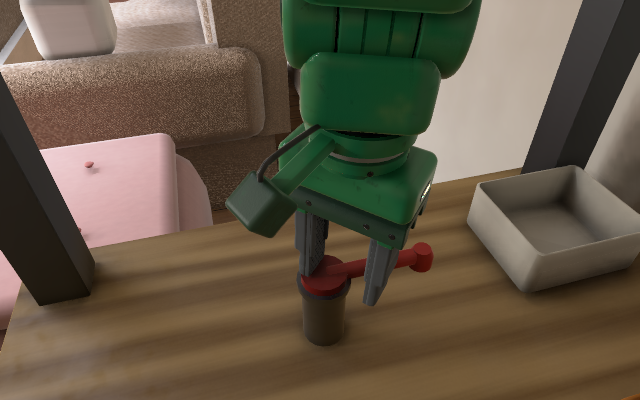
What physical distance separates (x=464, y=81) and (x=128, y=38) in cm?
170.8

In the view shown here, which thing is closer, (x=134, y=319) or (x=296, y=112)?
(x=134, y=319)

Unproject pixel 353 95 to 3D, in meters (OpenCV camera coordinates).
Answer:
(0.017, -0.052, 0.218)

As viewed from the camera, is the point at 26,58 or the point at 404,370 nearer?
the point at 404,370

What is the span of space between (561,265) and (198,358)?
36.5 centimetres

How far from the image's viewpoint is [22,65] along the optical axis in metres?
1.289

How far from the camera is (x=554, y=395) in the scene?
0.377 metres

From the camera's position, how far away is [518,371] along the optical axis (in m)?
0.394

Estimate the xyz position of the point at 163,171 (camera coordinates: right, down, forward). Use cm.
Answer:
(-41.3, -7.5, 115.7)

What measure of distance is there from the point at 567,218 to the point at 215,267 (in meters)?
0.431

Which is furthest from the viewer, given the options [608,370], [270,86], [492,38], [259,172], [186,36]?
[186,36]

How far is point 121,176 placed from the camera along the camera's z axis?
1136 millimetres

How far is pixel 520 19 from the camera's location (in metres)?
0.723

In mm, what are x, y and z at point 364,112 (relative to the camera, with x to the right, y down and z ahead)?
(23, -45, 223)

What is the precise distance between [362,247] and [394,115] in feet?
1.002

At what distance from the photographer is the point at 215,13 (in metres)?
1.326

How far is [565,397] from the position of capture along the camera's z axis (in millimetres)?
376

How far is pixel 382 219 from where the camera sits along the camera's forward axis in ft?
0.901

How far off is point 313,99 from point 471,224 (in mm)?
369

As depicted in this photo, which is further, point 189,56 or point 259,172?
point 189,56

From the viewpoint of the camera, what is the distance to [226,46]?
4.582 feet

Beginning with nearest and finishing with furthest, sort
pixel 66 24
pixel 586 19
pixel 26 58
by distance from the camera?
pixel 586 19, pixel 66 24, pixel 26 58

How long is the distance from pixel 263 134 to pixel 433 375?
134.3 cm
